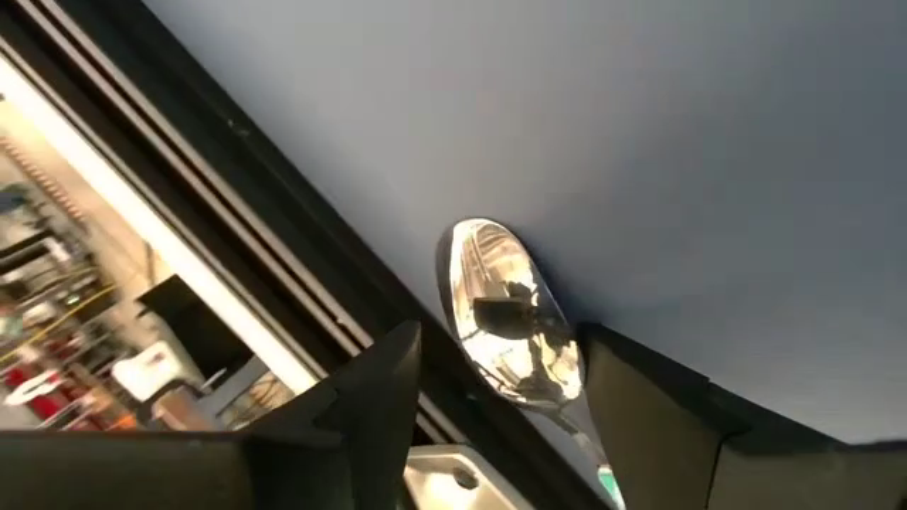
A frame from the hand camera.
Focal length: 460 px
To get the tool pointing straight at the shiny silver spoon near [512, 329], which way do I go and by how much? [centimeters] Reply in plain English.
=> Correction is 0.2 cm to the right and 0.4 cm up.
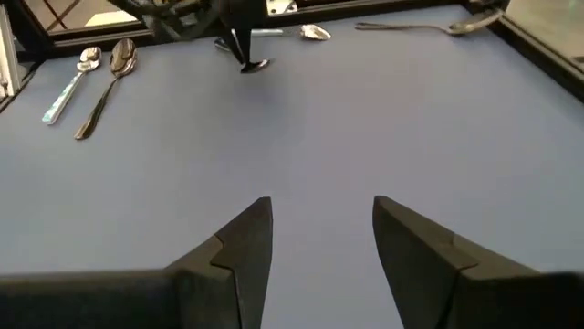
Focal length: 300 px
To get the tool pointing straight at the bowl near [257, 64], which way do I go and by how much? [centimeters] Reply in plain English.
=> Correction is 6.0 cm to the left and 3.9 cm up.
